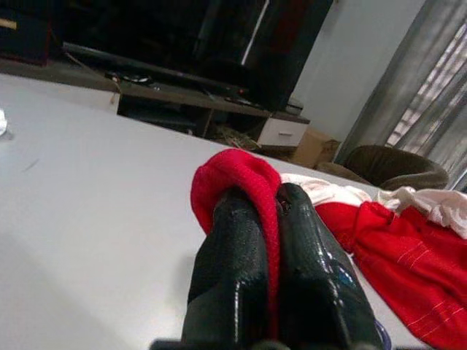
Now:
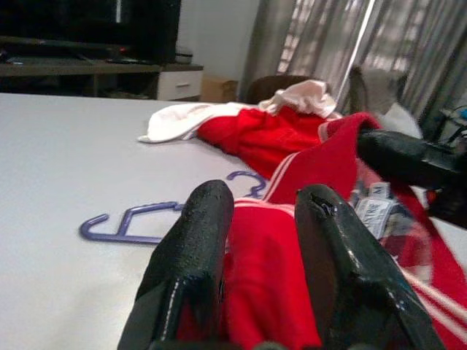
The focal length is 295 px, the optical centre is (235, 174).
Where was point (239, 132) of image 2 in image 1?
[359, 229]
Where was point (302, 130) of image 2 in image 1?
[434, 246]
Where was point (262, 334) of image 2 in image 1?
out of view
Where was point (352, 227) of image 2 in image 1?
on the gripper
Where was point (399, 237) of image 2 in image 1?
out of view
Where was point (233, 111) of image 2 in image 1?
[354, 200]
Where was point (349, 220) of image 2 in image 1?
on the gripper
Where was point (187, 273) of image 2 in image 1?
on the gripper
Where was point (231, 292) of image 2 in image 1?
out of view
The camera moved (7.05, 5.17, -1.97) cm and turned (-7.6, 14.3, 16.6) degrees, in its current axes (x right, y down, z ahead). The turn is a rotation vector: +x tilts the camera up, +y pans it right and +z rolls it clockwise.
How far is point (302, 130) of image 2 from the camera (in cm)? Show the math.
Match in image 1: (434, 246)
Lens distortion: small
Without the rotation = (434, 246) rotated by (7.6, -14.3, -16.6) degrees = (345, 158)
Disparity in x = 345 - 302 = 43 px
Pixels from centre = 345 - 235 = 110 px
Depth = (focal length * move right - pixels from centre * move ahead) / disparity = (295 * 7.05 - 110 * (-1.97)) / 43 = (2079.75 - (-216.7)) / 43 = 2296.45 / 43 = 53.4 cm
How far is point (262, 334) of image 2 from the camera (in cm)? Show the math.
Match in image 1: out of view, so can't triangulate
Depth by eye ~ 12.3 cm
